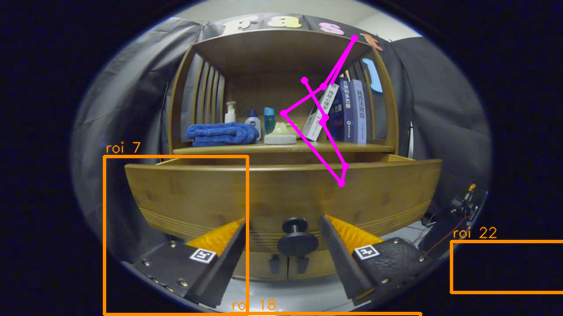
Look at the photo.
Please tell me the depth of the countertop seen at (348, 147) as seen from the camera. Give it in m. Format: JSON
{"estimate_m": 0.277}
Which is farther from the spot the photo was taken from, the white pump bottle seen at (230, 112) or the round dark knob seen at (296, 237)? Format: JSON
{"estimate": "white pump bottle"}
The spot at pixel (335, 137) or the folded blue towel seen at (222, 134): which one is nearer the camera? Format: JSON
{"estimate": "folded blue towel seen at (222, 134)"}
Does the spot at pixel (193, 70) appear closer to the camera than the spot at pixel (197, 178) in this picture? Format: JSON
{"estimate": false}
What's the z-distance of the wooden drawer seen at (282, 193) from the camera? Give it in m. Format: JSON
{"estimate_m": 0.140}
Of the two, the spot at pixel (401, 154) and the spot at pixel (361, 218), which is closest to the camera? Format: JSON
{"estimate": "spot at pixel (361, 218)"}
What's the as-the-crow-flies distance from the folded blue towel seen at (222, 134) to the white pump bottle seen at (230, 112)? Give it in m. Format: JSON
{"estimate_m": 0.261}
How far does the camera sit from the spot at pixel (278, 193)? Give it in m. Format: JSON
{"estimate_m": 0.140}
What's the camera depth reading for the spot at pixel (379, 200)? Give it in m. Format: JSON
{"estimate_m": 0.148}
